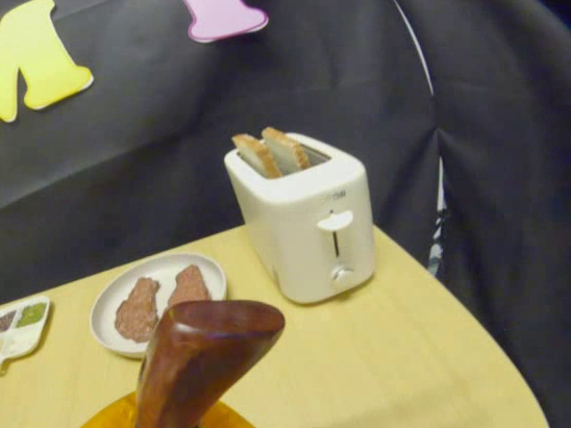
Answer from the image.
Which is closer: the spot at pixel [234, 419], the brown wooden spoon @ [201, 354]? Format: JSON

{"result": "brown wooden spoon @ [201, 354]"}

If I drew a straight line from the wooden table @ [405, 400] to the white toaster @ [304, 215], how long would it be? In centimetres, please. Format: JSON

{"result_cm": 22.0}

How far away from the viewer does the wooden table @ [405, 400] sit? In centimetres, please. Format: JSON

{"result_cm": 25.2}

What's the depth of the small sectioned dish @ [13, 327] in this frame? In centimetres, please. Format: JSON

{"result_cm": 40.4}

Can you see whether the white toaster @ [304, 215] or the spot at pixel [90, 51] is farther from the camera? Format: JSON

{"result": "spot at pixel [90, 51]"}

